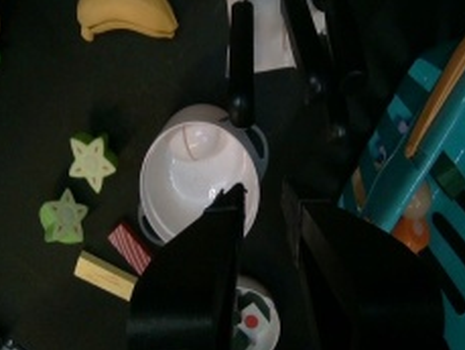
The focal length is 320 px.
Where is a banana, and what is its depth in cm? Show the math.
Pixel: (114, 3)
Opposite edges: (77, 8), (169, 6)
Apparent size = √((169 - 77)² + (8 - 6)²) = 92 px
True size ≈ 8.0 cm
Depth = focal length · true size / apparent size = 320 · 8.0 / 92 = 27.8 cm
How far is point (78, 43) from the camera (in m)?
0.313
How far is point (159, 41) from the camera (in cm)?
31.1
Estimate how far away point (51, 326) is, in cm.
44.4
